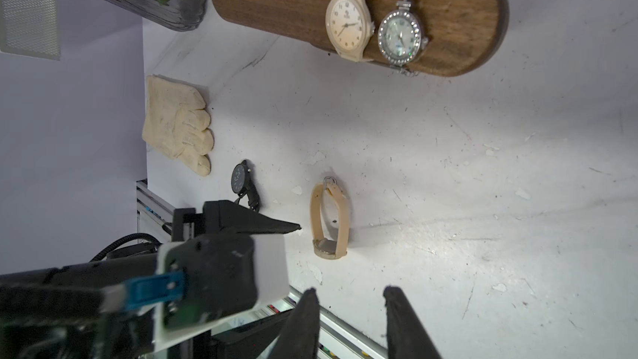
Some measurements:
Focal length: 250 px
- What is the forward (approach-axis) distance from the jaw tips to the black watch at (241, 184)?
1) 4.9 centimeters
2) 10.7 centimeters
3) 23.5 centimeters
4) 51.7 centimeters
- 3
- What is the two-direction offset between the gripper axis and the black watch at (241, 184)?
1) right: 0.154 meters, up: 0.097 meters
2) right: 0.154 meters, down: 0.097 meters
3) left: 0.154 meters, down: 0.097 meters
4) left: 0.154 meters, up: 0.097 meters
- 3
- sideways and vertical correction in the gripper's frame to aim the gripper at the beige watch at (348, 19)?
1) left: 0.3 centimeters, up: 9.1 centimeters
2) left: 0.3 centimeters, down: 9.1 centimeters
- 1
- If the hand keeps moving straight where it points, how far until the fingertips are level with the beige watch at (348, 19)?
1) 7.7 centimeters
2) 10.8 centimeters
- 2
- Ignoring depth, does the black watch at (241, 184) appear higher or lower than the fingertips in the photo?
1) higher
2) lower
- 1
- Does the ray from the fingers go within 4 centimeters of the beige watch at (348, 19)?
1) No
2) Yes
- 1
